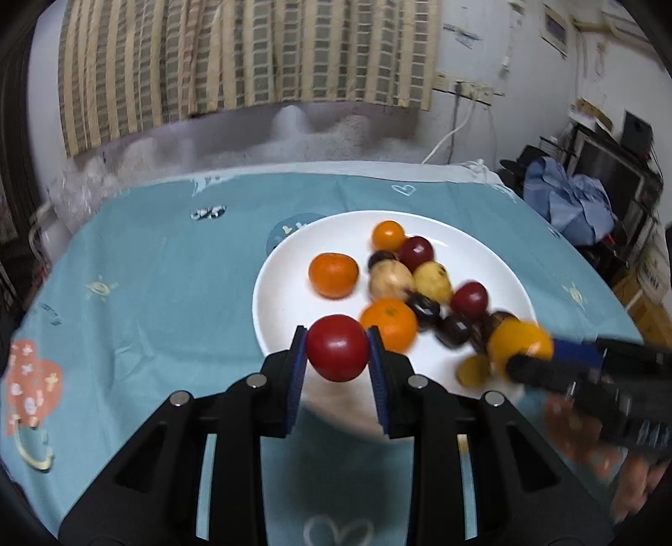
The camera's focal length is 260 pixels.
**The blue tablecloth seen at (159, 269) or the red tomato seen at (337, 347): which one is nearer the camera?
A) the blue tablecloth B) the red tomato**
B)

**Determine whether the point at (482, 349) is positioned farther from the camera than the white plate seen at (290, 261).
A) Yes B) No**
B)

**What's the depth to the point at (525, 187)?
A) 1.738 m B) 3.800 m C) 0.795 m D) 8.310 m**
C)

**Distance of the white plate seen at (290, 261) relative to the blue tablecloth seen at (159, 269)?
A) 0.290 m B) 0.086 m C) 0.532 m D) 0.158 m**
D)

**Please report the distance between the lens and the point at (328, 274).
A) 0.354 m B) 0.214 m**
B)

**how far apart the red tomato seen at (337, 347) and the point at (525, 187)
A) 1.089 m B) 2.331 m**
A)

